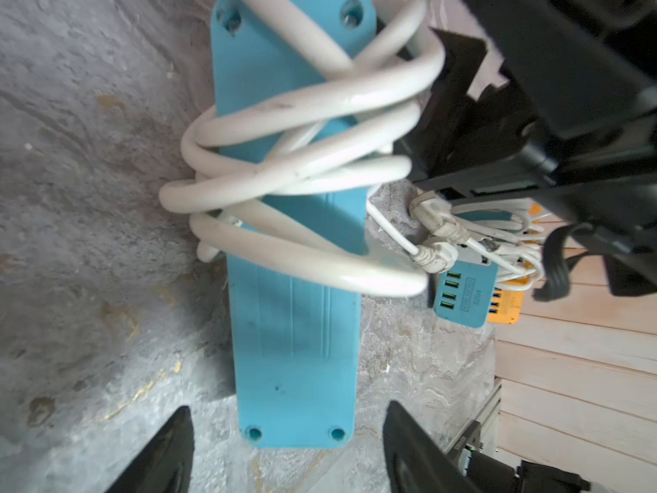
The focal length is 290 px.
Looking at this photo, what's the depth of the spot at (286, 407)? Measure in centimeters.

11.2 centimeters.

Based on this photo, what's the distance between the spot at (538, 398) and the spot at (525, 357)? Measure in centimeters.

7.6 centimeters.

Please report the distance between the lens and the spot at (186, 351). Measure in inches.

4.7 inches.

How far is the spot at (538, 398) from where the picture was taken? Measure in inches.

26.2 inches.

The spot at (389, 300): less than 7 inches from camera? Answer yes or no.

No.

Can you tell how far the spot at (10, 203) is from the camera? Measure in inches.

2.9 inches.

